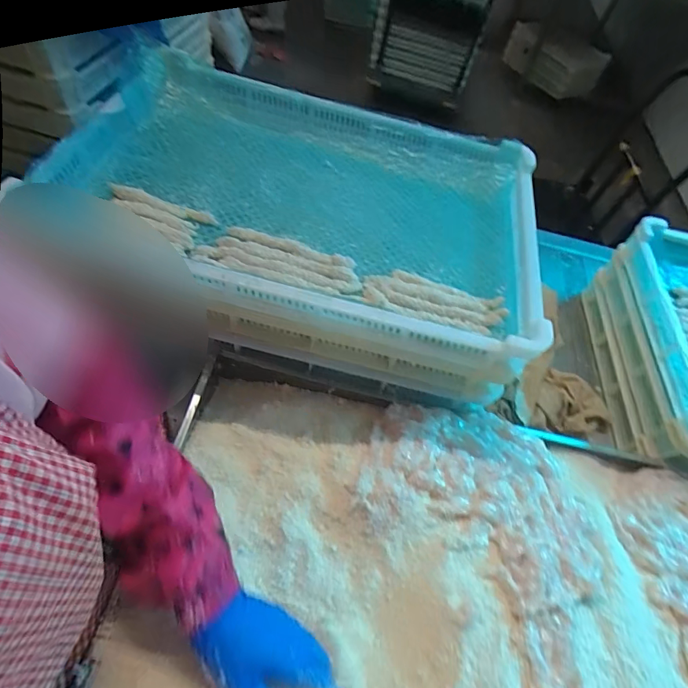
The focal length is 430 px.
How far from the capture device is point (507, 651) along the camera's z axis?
0.391 meters

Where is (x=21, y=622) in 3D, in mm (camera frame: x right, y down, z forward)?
(-166, 143, 220)

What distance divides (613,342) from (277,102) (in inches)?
26.90

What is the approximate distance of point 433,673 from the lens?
1.267 feet

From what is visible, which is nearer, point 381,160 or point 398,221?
point 398,221

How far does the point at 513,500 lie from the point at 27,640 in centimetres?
43.9

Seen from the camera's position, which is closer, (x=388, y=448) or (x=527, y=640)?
(x=527, y=640)

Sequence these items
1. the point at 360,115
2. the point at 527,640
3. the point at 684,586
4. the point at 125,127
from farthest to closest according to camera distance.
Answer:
the point at 360,115 → the point at 125,127 → the point at 684,586 → the point at 527,640

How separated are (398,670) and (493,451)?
24.7 centimetres

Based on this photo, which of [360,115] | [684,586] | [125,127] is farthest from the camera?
[360,115]

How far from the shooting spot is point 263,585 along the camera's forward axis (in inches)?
17.38

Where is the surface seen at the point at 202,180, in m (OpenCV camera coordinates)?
(-0.194, -0.223, 0.587)

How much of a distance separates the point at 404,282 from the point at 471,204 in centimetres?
22.9

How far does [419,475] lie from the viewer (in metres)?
0.486

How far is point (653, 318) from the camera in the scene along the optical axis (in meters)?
0.643

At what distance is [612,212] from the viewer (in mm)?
1943

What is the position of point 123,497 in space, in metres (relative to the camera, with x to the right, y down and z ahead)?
(-0.173, 0.121, 0.337)

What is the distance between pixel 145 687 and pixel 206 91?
0.758 m

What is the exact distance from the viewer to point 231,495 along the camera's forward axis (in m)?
0.482

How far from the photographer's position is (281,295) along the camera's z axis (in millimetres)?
460

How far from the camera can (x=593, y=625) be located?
0.423m

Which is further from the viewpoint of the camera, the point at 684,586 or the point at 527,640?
the point at 684,586

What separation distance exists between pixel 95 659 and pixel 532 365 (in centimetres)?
64.8
